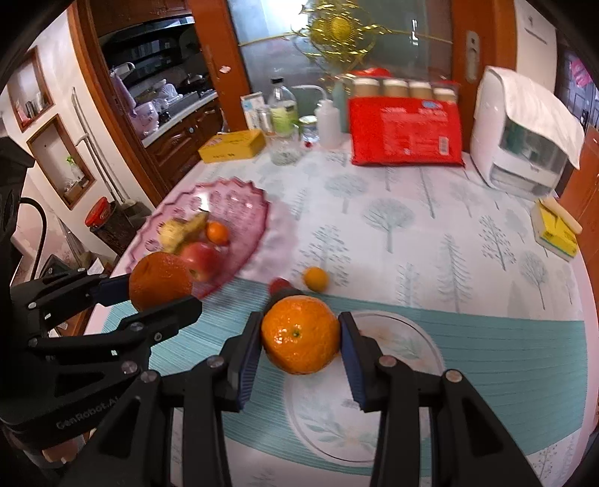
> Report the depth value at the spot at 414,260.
The camera is separated from the spot at 414,260 by 326 mm.
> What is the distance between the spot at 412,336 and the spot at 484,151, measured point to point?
The Euclidean distance from the spot at 412,336 to the spot at 484,151 measures 471 mm.
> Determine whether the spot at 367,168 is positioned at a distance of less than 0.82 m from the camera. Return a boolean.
true
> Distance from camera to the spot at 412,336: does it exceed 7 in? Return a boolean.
true
